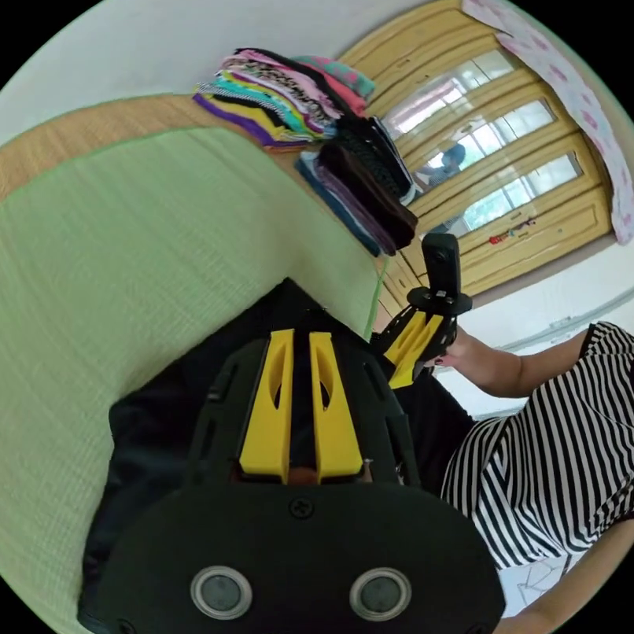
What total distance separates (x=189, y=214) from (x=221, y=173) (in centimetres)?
20.3

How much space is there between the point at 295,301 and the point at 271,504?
43.4 centimetres

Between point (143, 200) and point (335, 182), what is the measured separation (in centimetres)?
61.7

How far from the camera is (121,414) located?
0.614 feet

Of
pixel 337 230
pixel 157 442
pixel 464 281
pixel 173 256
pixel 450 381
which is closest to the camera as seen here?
pixel 157 442

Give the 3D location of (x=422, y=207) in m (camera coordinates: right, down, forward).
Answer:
(0.822, -0.859, 1.514)

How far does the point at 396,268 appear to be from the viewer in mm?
1887

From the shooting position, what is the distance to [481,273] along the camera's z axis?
64.54 inches

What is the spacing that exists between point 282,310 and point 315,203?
0.507 metres

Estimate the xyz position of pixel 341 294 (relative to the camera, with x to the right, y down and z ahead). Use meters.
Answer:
(0.069, -0.063, 0.616)

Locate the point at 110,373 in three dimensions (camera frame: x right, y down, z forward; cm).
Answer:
(-27.8, 6.8, 20.9)

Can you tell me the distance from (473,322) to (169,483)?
241.4cm

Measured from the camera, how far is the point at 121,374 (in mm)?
219

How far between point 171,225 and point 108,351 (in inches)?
10.19

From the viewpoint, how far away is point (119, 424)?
18.1 cm

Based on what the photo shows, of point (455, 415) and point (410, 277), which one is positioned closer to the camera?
point (455, 415)

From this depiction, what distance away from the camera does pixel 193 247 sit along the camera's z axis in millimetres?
367

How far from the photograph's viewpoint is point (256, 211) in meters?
0.521

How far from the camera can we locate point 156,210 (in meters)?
0.337

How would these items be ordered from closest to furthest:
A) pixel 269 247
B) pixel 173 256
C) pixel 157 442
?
pixel 157 442 → pixel 173 256 → pixel 269 247

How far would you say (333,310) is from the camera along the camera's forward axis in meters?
0.562

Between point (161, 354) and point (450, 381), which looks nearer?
point (161, 354)

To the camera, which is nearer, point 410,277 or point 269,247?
point 269,247
